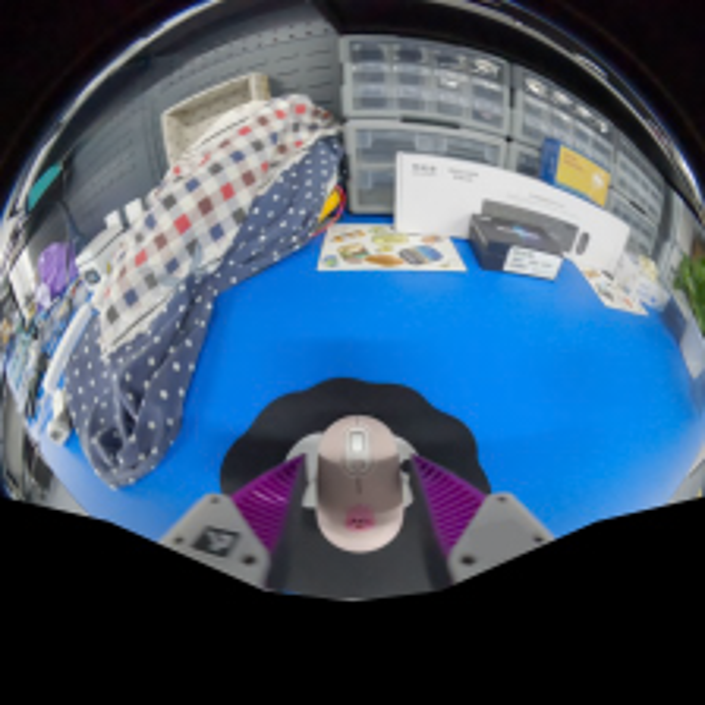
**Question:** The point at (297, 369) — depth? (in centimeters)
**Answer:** about 26.8 centimeters

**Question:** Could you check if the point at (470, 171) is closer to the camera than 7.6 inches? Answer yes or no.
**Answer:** no

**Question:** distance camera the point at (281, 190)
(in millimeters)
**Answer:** about 330 millimeters

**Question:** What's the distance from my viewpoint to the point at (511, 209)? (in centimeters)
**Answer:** about 36.0 centimeters

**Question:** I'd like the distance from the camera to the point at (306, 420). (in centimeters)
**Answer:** about 22.9 centimeters

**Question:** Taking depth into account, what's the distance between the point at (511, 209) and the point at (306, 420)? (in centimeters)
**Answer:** about 44.7 centimeters

